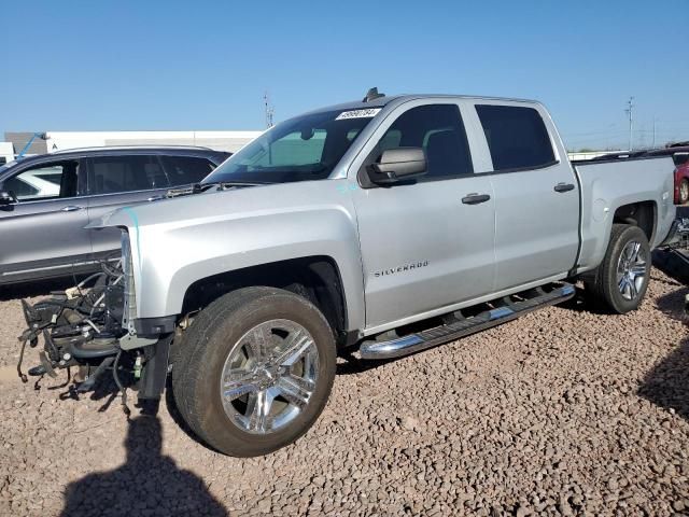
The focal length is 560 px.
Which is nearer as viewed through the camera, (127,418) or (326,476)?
(326,476)

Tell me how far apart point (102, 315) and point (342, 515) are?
1968mm

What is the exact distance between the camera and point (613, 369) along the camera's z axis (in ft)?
13.6

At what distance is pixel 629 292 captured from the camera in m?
5.46

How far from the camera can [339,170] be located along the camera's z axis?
348 centimetres

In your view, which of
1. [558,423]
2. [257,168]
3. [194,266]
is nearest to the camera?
[194,266]

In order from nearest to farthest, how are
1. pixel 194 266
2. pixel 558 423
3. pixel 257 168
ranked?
pixel 194 266
pixel 558 423
pixel 257 168

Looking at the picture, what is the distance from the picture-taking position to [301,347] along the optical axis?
10.6ft

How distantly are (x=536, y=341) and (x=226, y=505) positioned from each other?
10.1 feet

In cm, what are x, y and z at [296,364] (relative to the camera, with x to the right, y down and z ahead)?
(-28, 62, 331)

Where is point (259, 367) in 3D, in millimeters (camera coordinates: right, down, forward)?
(-467, 604, 3115)

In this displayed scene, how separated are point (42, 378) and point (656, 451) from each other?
4.20 m

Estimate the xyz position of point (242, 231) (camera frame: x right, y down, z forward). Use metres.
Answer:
(-0.54, -0.15, 3.01)

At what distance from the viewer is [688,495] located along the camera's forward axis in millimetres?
2639

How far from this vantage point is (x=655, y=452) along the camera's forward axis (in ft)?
9.90

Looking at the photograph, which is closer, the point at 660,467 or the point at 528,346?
the point at 660,467

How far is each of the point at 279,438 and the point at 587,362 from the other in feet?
8.30

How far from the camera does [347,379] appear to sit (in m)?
4.20

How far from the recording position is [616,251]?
5.18 metres

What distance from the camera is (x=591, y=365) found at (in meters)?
4.25

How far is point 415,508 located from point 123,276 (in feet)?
6.32

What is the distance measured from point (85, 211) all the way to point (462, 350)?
16.1 ft
